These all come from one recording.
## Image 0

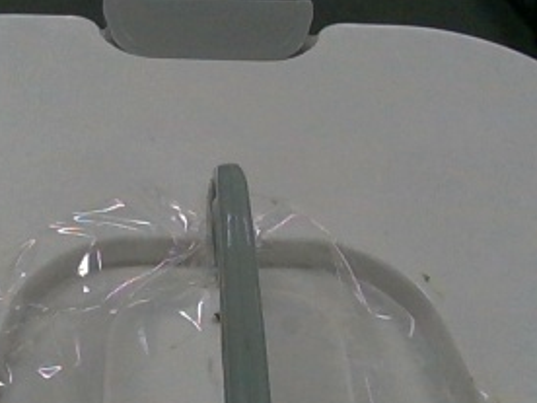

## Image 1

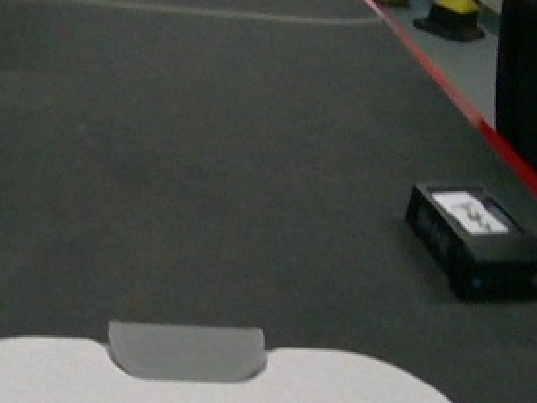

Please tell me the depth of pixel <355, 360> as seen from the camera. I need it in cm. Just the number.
33.2
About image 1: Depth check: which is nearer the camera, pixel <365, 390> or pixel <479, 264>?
pixel <365, 390>
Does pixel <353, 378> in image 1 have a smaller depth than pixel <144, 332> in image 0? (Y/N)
N.
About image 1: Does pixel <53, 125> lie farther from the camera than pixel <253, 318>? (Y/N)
Y.
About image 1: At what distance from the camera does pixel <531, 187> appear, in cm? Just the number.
91.4
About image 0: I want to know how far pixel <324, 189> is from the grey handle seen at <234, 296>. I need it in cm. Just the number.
8.7
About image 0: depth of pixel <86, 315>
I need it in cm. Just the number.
15.3
